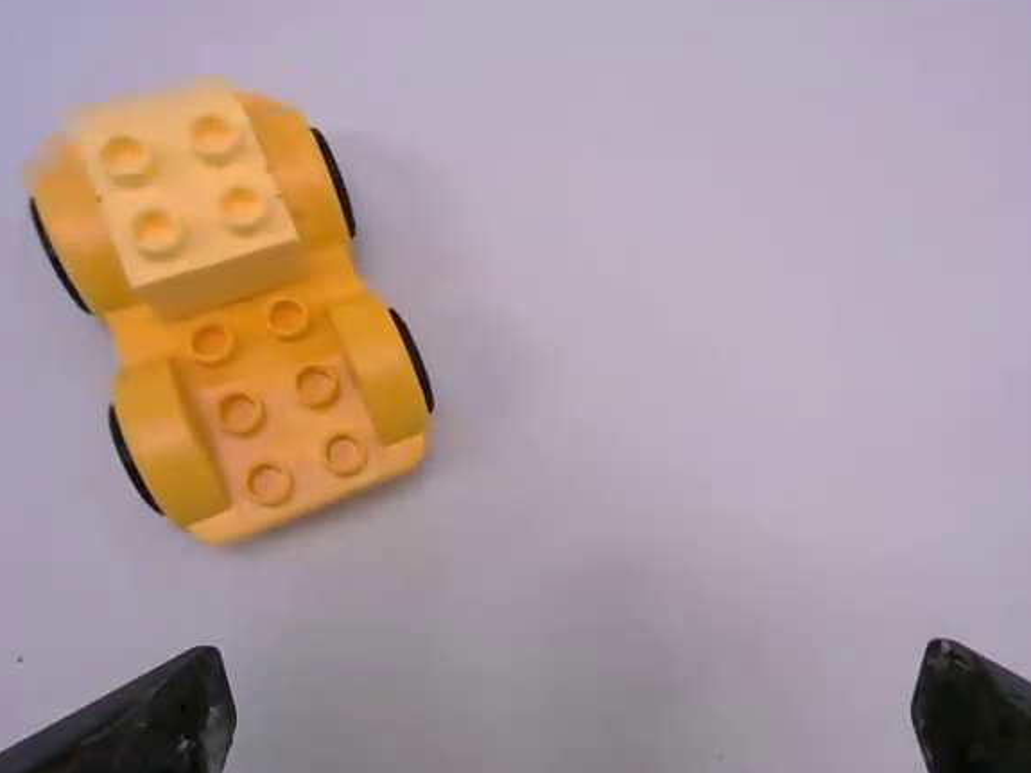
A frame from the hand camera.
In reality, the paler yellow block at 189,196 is 2.1 inches wide.
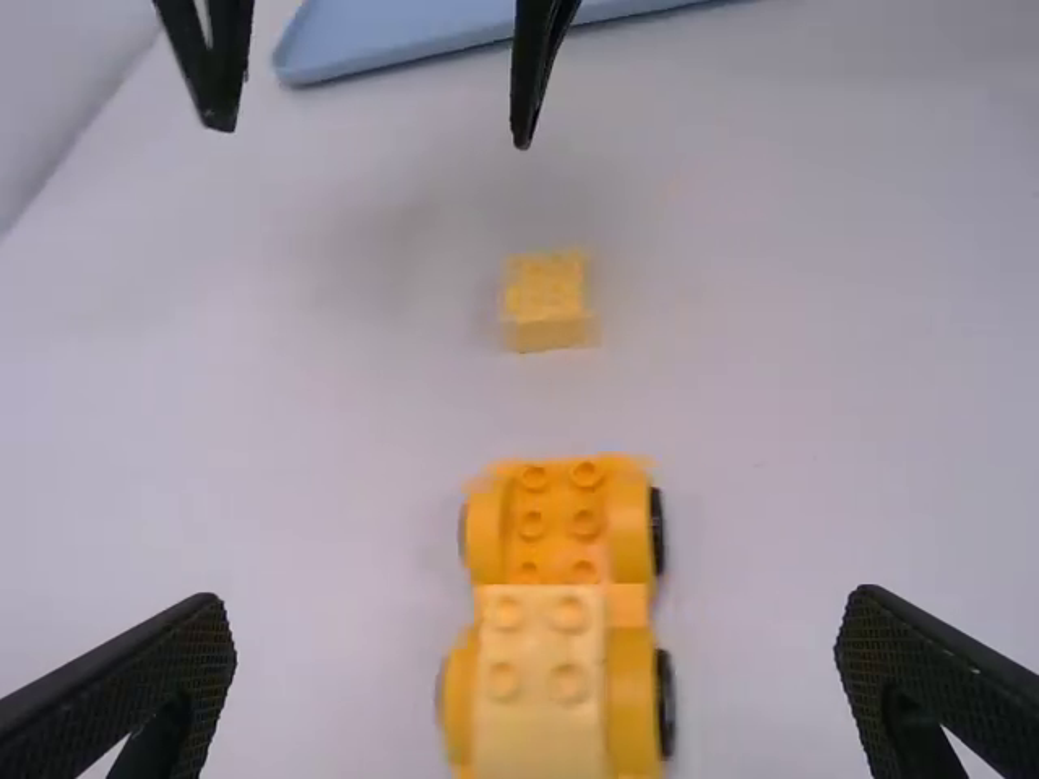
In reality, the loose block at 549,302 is 1.4 inches wide.
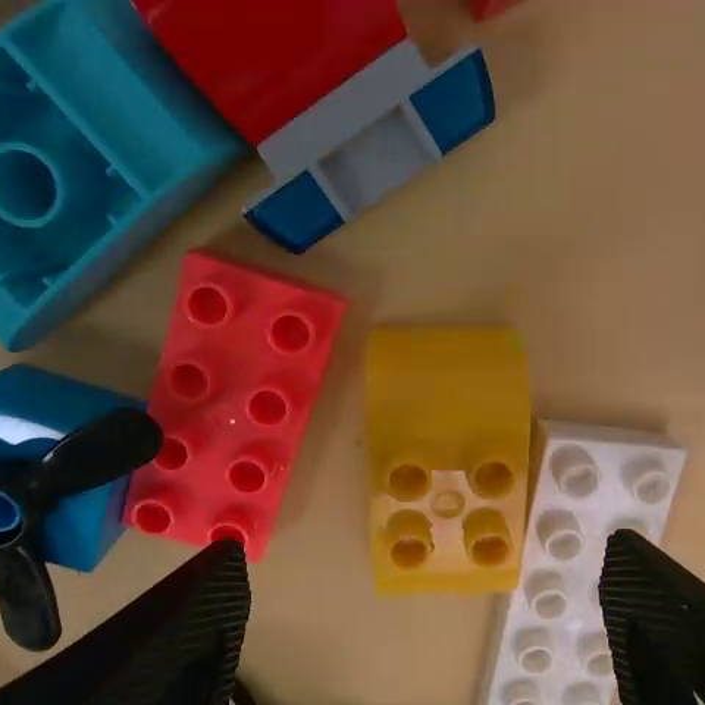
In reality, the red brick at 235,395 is 1.2 inches wide.
